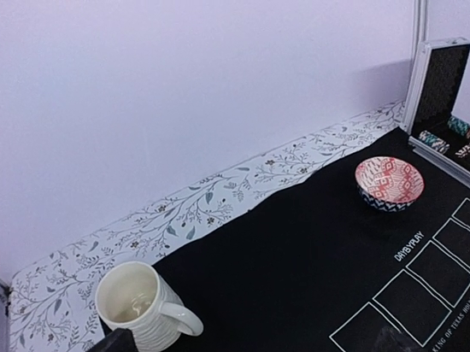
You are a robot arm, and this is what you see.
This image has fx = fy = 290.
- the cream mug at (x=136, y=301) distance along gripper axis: 20.5 centimeters
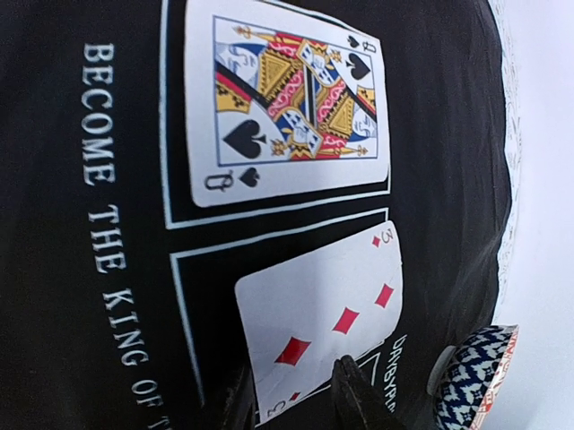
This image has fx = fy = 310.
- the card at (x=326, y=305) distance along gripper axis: 2.3 centimeters
